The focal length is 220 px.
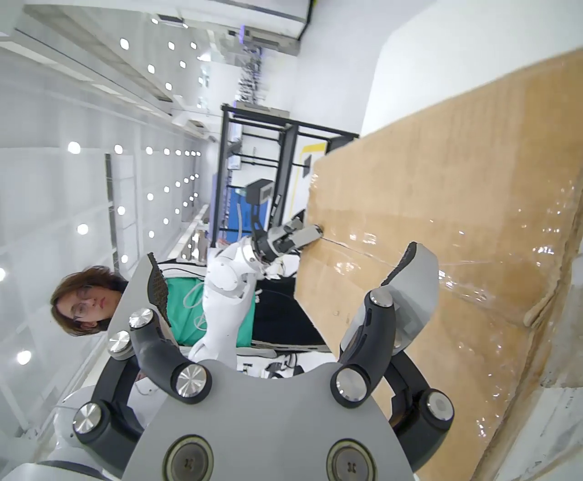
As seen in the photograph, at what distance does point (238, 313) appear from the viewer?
0.481m

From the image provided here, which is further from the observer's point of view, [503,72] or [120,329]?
[503,72]

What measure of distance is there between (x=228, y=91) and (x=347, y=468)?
229.31 inches

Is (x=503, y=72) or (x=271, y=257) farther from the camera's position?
(x=271, y=257)

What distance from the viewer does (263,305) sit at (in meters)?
0.896

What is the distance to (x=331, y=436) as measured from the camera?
4.9 centimetres

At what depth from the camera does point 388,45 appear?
0.426 meters

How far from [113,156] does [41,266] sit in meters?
2.228

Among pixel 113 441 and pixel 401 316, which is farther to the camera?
pixel 401 316

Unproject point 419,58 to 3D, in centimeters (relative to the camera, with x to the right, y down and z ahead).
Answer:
(22.9, -30.4, 34.7)

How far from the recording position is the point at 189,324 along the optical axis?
2.451 ft

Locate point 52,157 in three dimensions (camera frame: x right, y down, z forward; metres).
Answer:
(-3.309, -1.134, 2.902)

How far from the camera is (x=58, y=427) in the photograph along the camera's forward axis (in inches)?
12.78

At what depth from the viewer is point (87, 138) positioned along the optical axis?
3.415 m

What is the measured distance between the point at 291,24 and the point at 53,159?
4284mm

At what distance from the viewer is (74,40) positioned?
119.85 inches

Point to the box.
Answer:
(432, 205)

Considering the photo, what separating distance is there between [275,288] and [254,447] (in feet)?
2.938
